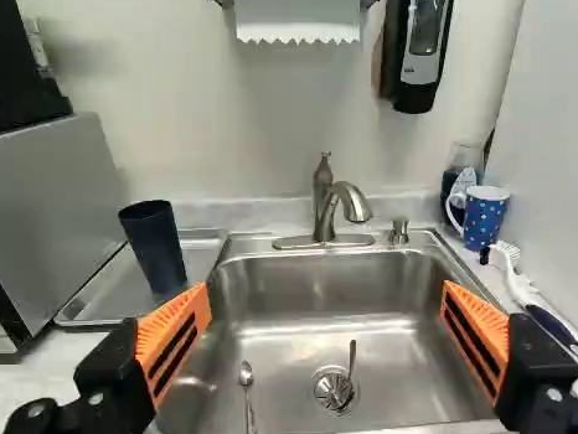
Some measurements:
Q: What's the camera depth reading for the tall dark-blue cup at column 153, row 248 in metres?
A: 0.568
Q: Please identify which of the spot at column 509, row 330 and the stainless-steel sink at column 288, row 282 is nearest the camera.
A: spot at column 509, row 330
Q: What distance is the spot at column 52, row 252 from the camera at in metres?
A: 0.532
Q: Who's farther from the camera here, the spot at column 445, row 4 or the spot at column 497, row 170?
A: spot at column 497, row 170
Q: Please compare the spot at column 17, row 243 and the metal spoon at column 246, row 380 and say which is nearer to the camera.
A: spot at column 17, row 243
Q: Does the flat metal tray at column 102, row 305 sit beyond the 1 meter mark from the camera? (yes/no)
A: No
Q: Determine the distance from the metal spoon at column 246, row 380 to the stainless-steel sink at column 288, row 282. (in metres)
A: 0.229
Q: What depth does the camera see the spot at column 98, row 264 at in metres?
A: 0.653
